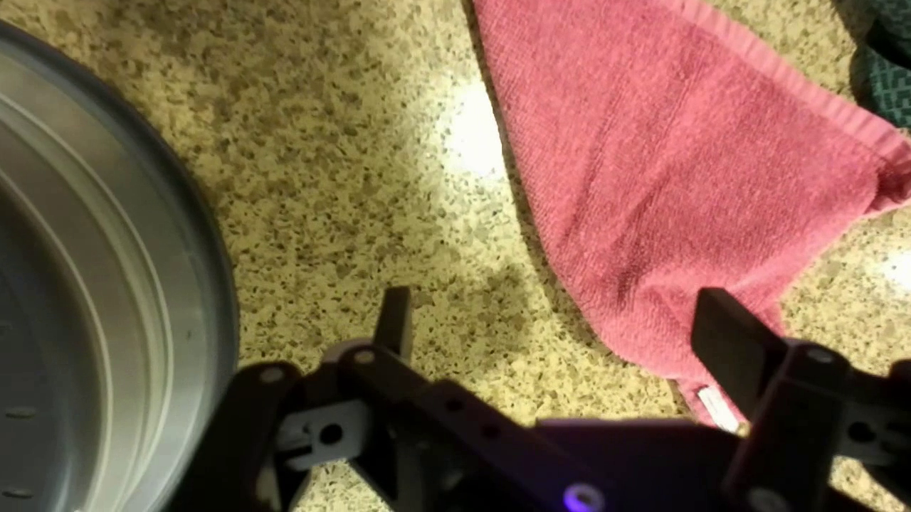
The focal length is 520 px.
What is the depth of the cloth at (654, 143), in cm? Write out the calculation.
Actual size ≈ 15.2 cm
Edges: (549, 262), (752, 33)
Size in the image = √((752 - 549)² + (262 - 33)²) = 306 px
Depth = focal length × actual size / size in the image = 520 × 15.2 / 306 = 25.8 cm
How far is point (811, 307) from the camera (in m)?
0.292
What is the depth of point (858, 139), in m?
0.272
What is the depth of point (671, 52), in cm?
24.7
